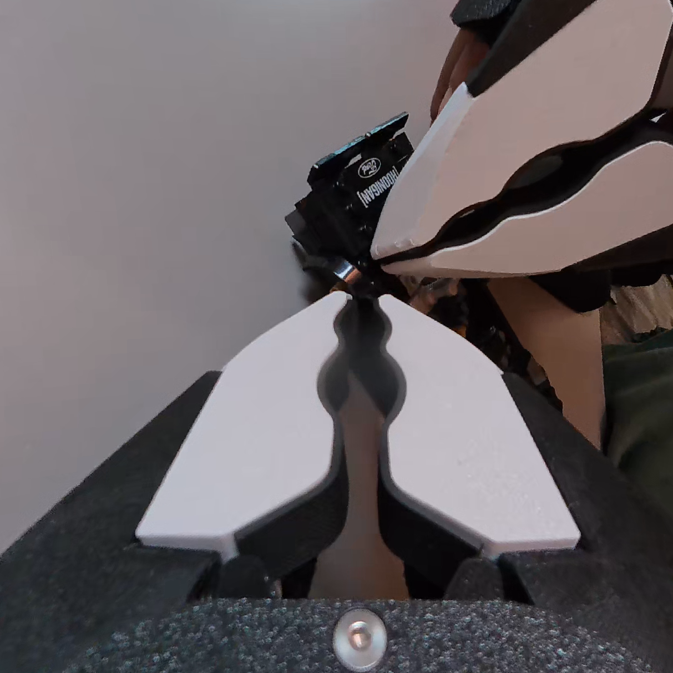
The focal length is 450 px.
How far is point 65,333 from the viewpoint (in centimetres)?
10.9

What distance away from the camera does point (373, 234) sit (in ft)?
0.476

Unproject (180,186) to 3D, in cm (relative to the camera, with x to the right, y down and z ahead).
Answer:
(-4.5, -4.4, 13.5)

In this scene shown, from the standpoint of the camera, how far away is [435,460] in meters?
0.074

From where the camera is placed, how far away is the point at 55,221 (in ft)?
0.369

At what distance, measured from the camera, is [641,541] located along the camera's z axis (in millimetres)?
61

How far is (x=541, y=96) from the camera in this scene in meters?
0.100

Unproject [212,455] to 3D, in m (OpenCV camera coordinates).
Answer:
(-0.020, 0.020, 0.077)

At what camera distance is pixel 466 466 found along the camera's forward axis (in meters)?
0.073

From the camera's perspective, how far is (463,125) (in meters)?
0.107

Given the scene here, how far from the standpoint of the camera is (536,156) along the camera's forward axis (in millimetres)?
109
